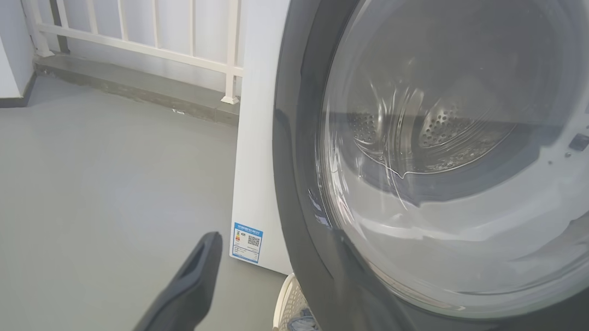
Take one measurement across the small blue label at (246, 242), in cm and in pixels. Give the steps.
Physical size ≈ 6.6 cm
Opposite edges: (233, 240), (261, 245)
Size in pixels = sqrt((261 - 233)^2 + (245 - 240)^2) = 28 px
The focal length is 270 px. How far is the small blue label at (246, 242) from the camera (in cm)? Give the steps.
Distance from the camera = focal length * physical size / size in pixels = 270 * 6.6 / 28 = 63.6 cm
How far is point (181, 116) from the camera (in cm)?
124.4
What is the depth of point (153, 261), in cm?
62.5
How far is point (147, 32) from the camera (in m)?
1.159
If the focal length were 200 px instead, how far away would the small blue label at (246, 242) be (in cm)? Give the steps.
Distance from the camera = focal length * physical size / size in pixels = 200 * 6.6 / 28 = 47.1 cm
